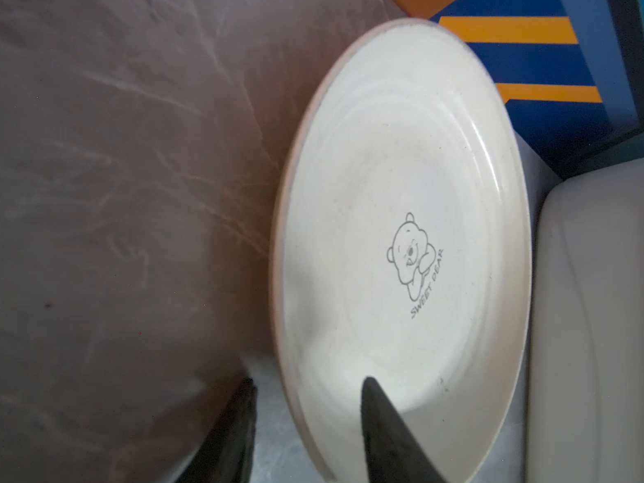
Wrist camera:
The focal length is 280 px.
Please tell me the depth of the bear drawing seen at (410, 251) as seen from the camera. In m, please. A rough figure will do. Seen from the camera, the bear drawing seen at (410, 251) lies at a depth of 0.15 m.
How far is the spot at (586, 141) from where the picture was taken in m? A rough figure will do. The range from the camera to the spot at (586, 141) is 0.29 m.
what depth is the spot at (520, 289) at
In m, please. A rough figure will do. In this image, the depth of the spot at (520, 289) is roughly 0.19 m.
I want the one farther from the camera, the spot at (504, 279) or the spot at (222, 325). Checking the spot at (504, 279) against the spot at (222, 325), the farther from the camera turns out to be the spot at (504, 279).
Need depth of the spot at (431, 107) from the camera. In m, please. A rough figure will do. The estimated depth of the spot at (431, 107) from the camera is 0.14 m.
